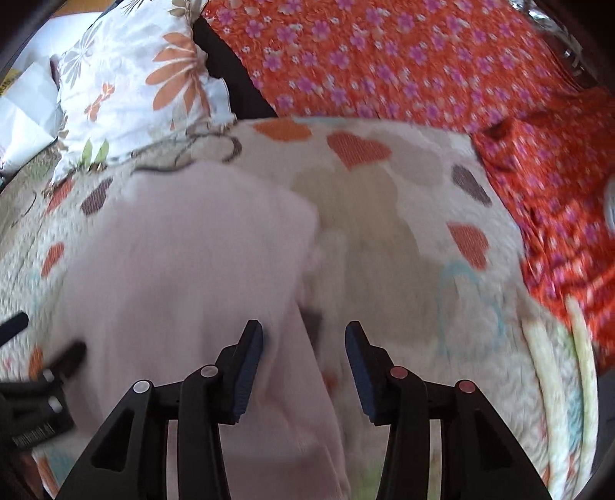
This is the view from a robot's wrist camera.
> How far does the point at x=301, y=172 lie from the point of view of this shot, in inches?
9.7
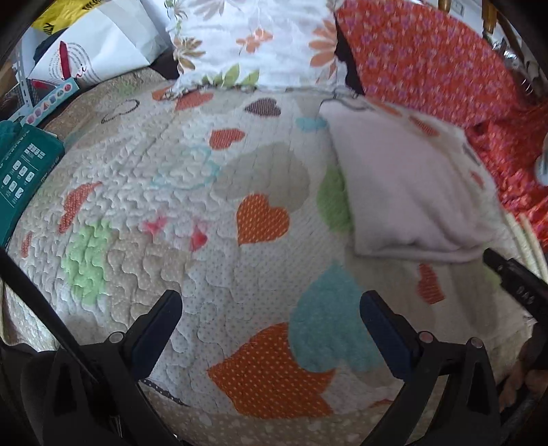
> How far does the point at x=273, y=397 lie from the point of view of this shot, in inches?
4.7
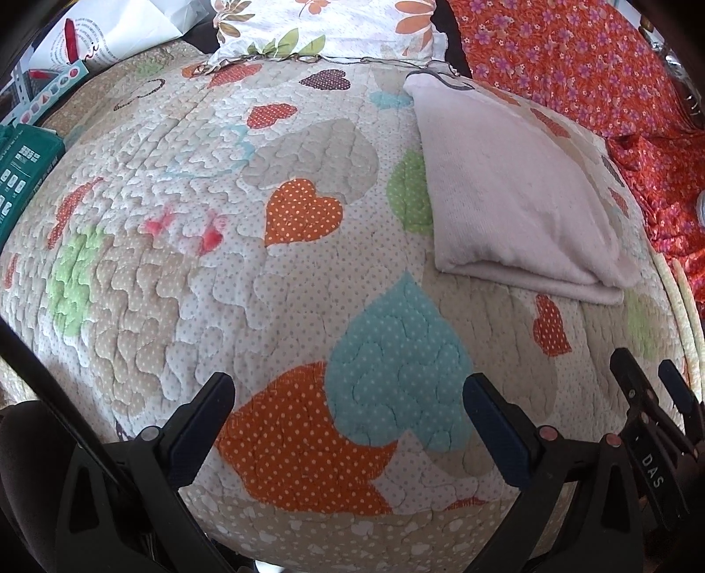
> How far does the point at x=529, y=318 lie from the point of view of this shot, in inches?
5.9
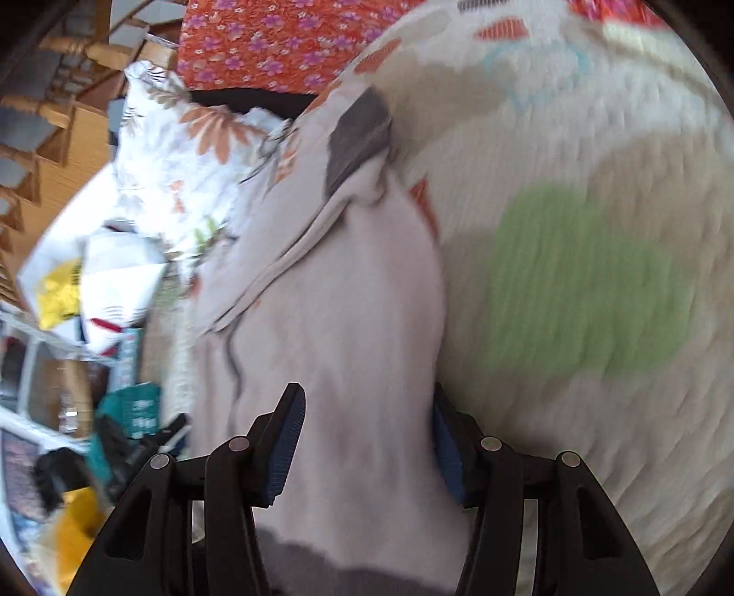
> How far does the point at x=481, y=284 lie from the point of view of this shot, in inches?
5.2
